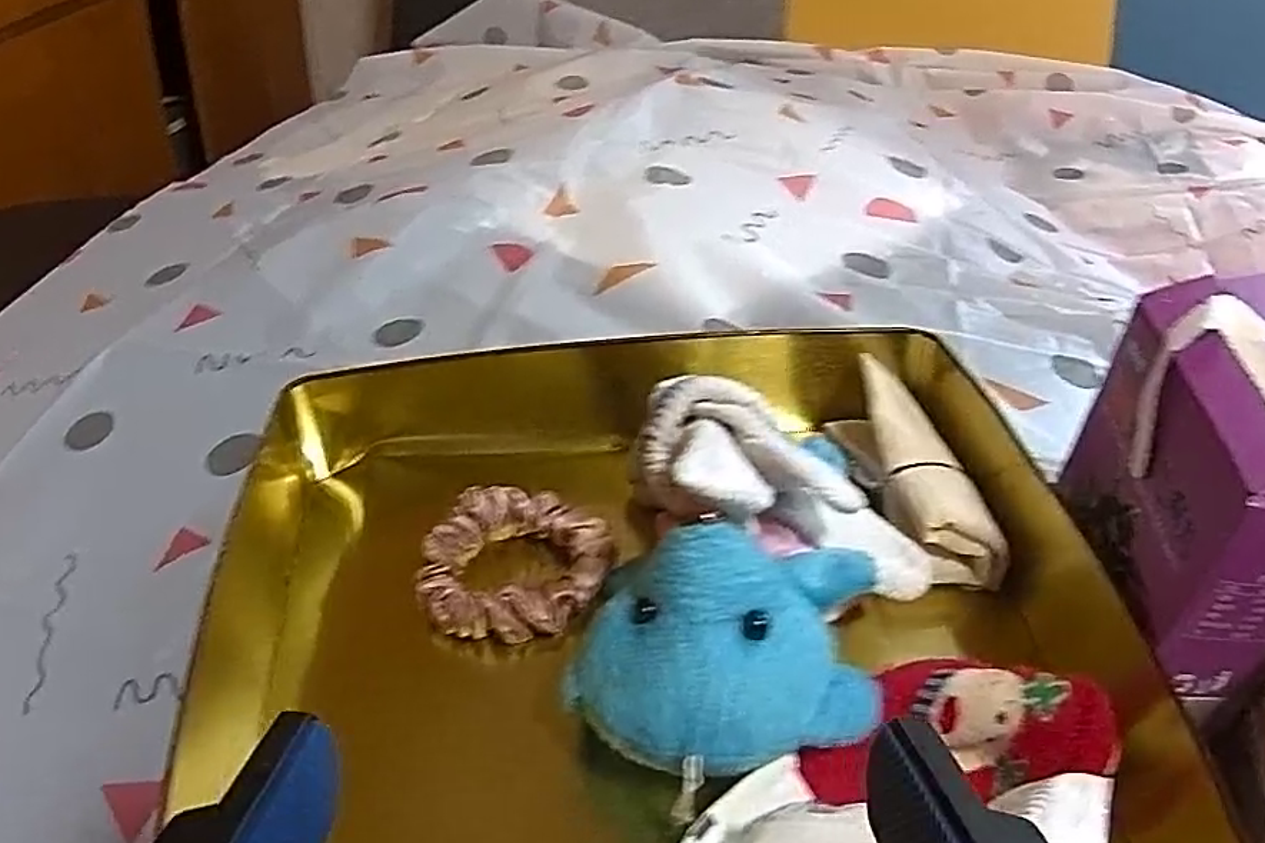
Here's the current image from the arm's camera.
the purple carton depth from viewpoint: 7.4 in
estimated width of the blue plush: 3.3 in
